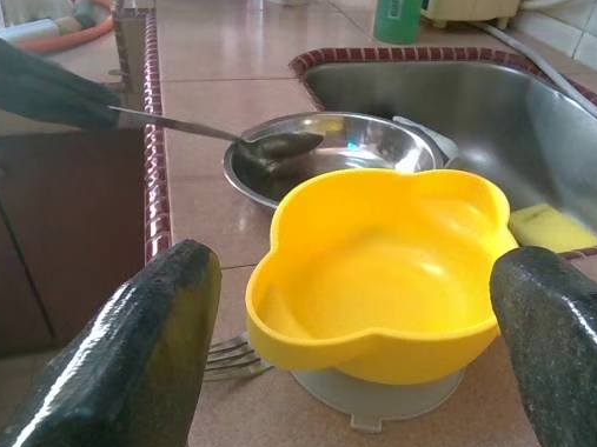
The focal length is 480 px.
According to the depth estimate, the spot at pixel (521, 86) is 62.5 cm from the camera.
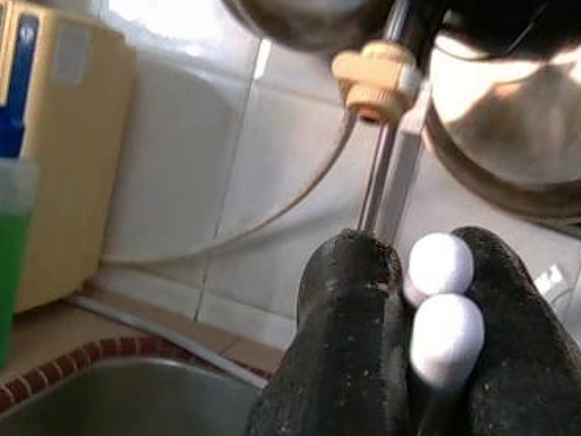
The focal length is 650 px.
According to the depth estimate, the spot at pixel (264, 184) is 69.6 cm from the camera.
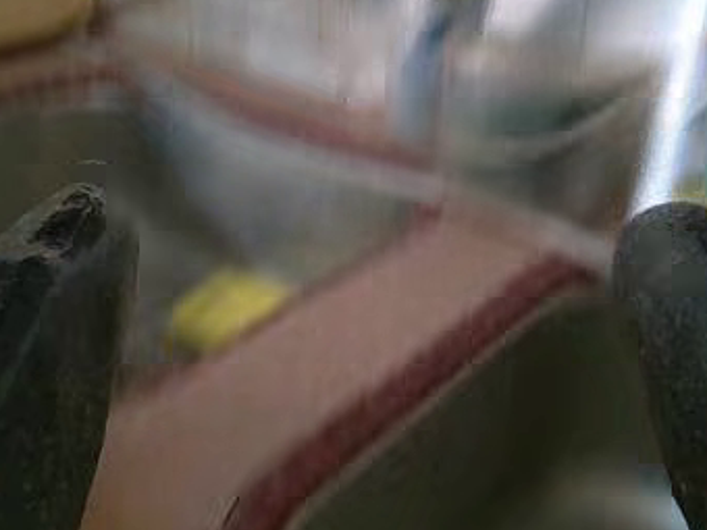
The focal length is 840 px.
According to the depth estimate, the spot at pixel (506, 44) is 48.8 cm from the camera.
